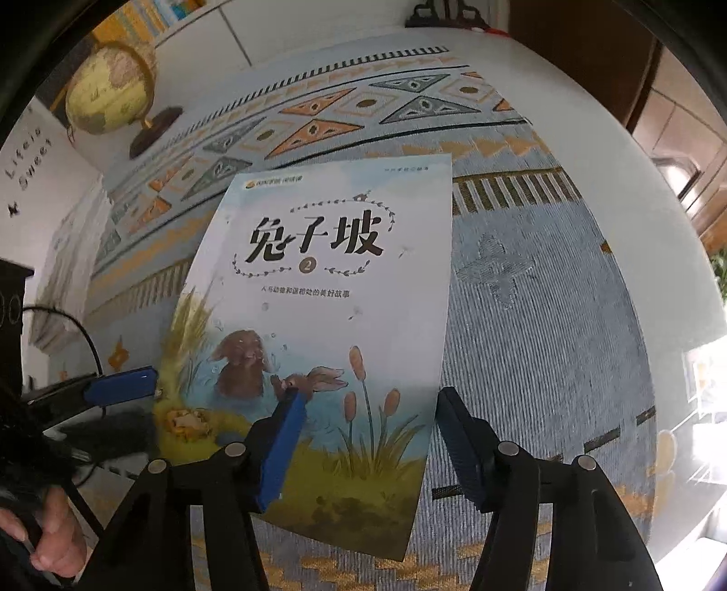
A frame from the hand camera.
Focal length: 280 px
What's the depth to pixel column 355, row 463? Measure in m. That's 0.109 metres.
I'd like to know which is nearer the camera: the book at column 318, row 318 or pixel column 194, row 158. Going with the book at column 318, row 318.
need distance pixel column 474, row 477 to pixel column 316, row 495
Measure in m. 0.080 metres or so.
Depth estimate for pixel column 474, row 477, please. Measure in m. Its depth is about 0.063 metres.
I'm checking: pixel column 316, row 495 further than 0.22 metres from the camera? (yes/no) No.
How far is pixel column 509, row 320 from where the picture was taken? Measure in m. Estimated at 0.120 metres.
What's the distance to pixel column 562, row 393 from the camera position? Measure in m. I'd say 0.101 metres.
